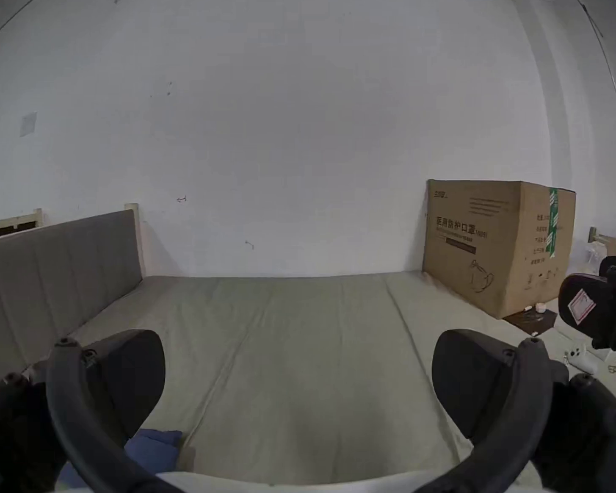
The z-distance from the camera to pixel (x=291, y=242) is 117.0 cm.
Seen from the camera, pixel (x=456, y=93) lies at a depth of 104.5 cm.
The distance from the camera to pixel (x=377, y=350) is 62.3 cm.
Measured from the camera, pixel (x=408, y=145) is 110.9 cm away.
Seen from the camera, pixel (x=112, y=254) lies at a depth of 81.6 cm.
